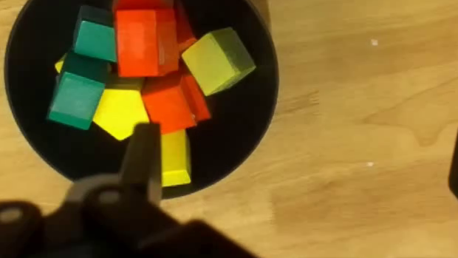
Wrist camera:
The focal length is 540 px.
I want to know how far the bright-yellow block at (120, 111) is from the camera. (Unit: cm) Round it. 37 cm.
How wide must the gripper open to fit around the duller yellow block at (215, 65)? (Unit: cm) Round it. 4 cm.
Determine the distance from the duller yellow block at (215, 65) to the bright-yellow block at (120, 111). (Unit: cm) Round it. 7 cm.
